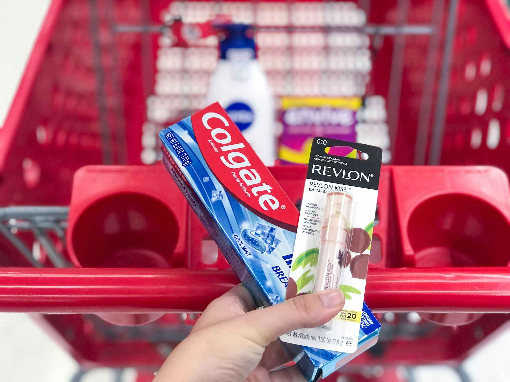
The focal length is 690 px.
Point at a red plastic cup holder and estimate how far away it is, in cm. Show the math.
Pixel: (127, 222)
Edges: (113, 166), (148, 322)
Apparent size = sqrt((148 - 113)^2 + (322 - 166)^2) = 160 px
Real size ≈ 13.7 cm
Distance = focal length * real size / apparent size = 690 * 13.7 / 160 = 59.1 cm
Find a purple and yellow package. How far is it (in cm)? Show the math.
Pixel: (314, 123)
Edges: (280, 140), (361, 102)
Apparent size = sqrt((361 - 280)^2 + (140 - 102)^2) = 89 px
Real size ≈ 10.8 cm
Distance = focal length * real size / apparent size = 690 * 10.8 / 89 = 83.7 cm
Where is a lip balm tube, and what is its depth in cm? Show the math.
Pixel: (332, 242)
Edges: (322, 326), (339, 192)
Apparent size = sqrt((339 - 322)^2 + (326 - 192)^2) = 135 px
Real size ≈ 9.3 cm
Distance = focal length * real size / apparent size = 690 * 9.3 / 135 = 47.5 cm
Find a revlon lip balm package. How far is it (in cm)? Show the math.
Pixel: (335, 236)
Edges: (326, 348), (345, 141)
Apparent size = sqrt((345 - 326)^2 + (348 - 141)^2) = 208 px
Real size ≈ 14.6 cm
Distance = focal length * real size / apparent size = 690 * 14.6 / 208 = 48.4 cm
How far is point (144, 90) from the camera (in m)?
0.892
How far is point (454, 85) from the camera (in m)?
0.792
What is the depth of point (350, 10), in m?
0.910
